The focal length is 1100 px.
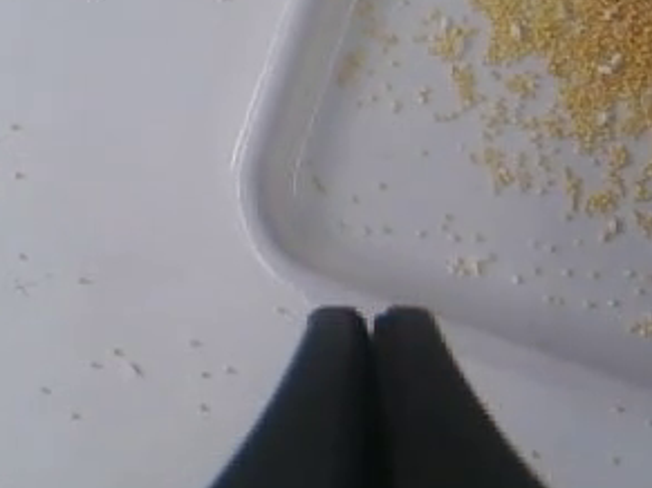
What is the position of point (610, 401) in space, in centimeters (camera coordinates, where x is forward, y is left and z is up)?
(29.5, -7.4, -4.1)

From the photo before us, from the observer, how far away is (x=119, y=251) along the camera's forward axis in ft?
0.928

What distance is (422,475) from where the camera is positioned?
0.087 meters

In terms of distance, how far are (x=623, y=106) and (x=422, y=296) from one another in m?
0.072

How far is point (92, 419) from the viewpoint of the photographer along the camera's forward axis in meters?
0.286

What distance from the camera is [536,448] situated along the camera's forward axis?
0.295 metres

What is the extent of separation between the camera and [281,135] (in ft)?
0.920

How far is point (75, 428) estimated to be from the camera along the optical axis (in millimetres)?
286

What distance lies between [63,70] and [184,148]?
36mm

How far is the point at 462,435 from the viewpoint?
9.1 centimetres

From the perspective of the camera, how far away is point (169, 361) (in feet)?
0.939

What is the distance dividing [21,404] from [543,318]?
0.133 meters

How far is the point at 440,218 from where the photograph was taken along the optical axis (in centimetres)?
28.6

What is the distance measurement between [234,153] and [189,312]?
0.137ft

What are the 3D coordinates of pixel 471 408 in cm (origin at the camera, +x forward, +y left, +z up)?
(9.7, -1.2, -1.4)

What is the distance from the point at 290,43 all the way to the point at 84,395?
10.2 cm

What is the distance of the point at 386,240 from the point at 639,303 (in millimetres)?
68

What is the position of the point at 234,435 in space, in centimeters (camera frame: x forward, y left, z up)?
(28.9, 2.3, -4.8)
